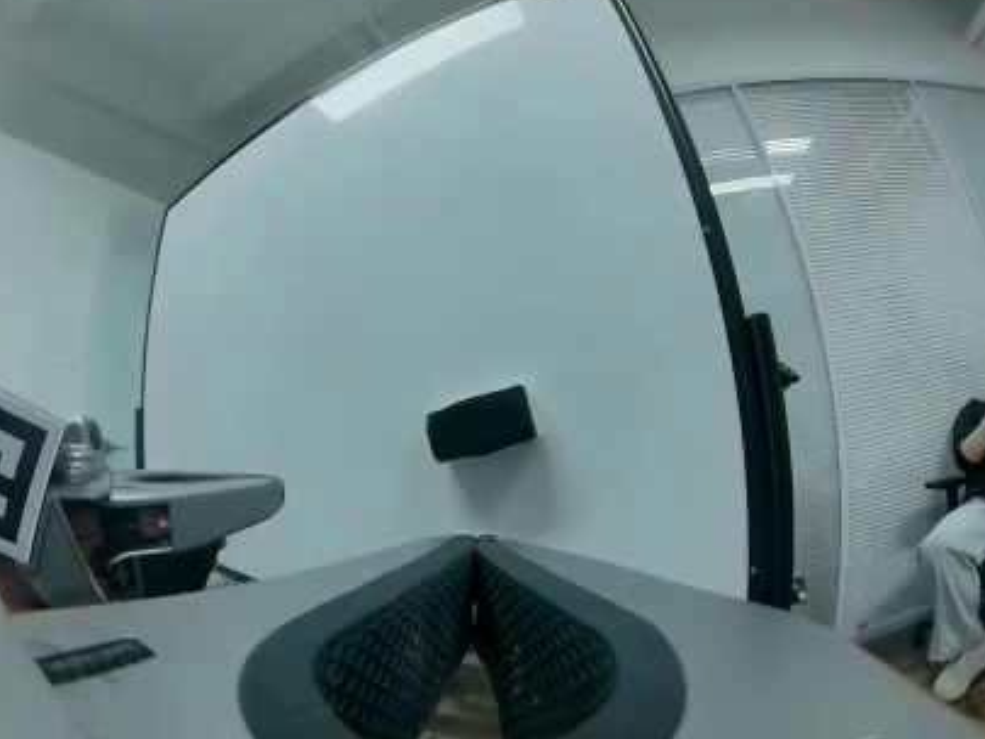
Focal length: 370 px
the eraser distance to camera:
33.2 cm
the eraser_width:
5.6 cm
